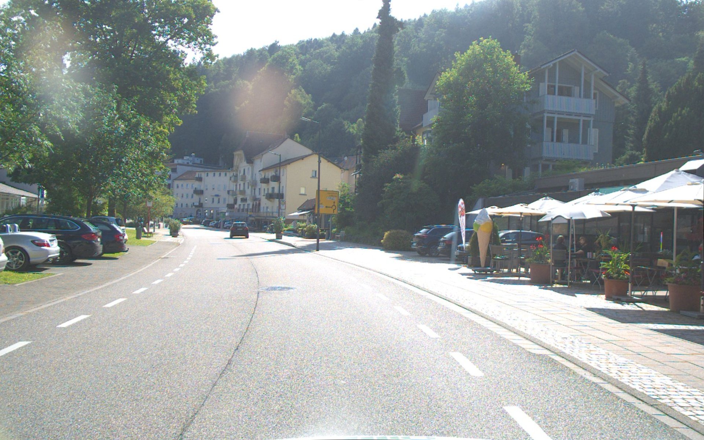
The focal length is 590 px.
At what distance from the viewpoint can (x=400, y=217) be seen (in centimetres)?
4017

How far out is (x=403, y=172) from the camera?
44.7m

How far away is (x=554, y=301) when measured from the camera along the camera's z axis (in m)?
12.1

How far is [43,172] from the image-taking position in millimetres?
23622

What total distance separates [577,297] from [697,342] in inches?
189

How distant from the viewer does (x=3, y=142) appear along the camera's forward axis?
1521 cm

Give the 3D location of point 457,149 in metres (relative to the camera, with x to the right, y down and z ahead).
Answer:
(6.80, -4.35, 40.28)

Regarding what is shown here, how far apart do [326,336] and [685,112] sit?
1464 inches

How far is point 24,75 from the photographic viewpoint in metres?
13.1

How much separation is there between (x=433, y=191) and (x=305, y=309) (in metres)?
31.5

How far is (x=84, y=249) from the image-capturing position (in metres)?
18.9

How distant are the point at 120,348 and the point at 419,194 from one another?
111ft

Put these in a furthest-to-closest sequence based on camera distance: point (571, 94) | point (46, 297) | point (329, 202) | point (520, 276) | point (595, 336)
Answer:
point (329, 202) → point (571, 94) → point (520, 276) → point (46, 297) → point (595, 336)

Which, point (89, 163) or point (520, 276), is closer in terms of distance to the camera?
point (520, 276)

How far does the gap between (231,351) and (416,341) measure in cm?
230

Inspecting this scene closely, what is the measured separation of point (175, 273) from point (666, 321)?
13.3m

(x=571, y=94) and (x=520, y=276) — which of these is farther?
(x=571, y=94)

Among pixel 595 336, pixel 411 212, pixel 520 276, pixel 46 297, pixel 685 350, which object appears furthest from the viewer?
pixel 411 212

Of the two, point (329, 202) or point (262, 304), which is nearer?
point (262, 304)

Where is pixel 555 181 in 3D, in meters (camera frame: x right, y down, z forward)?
(11.00, -1.84, 32.90)

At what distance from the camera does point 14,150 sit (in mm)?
13404

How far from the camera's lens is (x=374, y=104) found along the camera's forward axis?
5352 cm

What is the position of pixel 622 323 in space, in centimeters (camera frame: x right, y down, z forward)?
(418, 161, 936)
